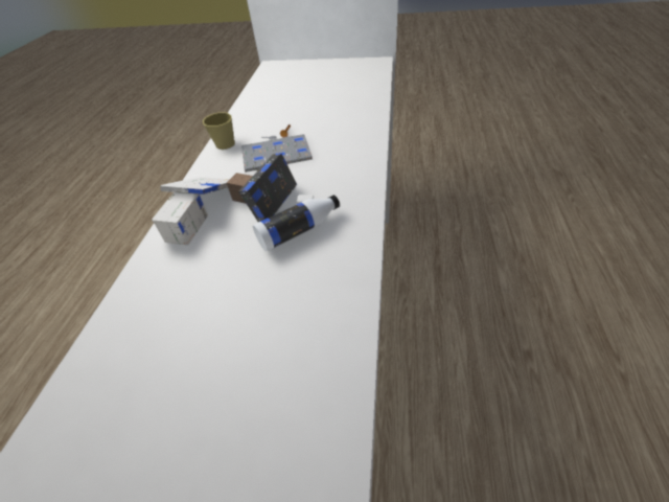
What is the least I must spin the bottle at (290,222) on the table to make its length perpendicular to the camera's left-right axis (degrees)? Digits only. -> 60
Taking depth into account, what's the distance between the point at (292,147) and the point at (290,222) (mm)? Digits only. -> 344
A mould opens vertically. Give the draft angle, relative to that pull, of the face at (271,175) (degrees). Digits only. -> 20
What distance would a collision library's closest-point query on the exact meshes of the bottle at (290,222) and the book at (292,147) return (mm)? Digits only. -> 206
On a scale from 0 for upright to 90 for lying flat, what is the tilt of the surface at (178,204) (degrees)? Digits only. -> 90
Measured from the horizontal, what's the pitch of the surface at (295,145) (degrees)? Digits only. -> 0
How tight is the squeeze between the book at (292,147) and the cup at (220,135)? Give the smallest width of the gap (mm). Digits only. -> 30
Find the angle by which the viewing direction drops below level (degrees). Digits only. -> 46
